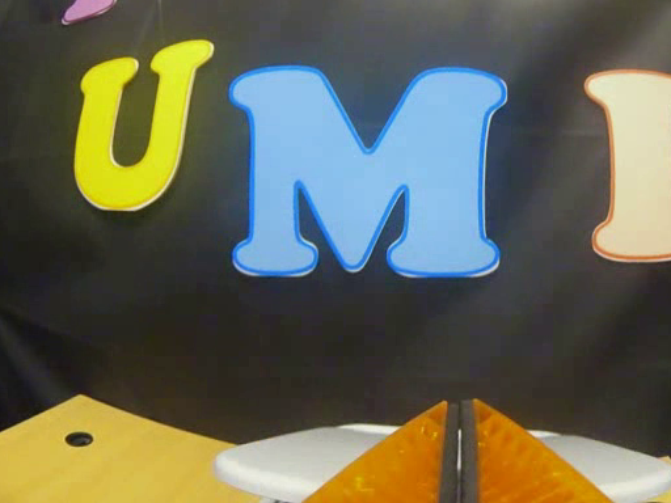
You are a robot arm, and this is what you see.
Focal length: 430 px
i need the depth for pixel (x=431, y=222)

From where the picture was taken, pixel (x=431, y=222) is about 49.5 centimeters away.

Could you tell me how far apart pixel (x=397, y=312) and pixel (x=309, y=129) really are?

The estimated distance from pixel (x=309, y=129) to pixel (x=397, y=312) is 28.9 centimeters.

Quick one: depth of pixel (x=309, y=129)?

Pixel (x=309, y=129) sits 52.0 centimeters from the camera.

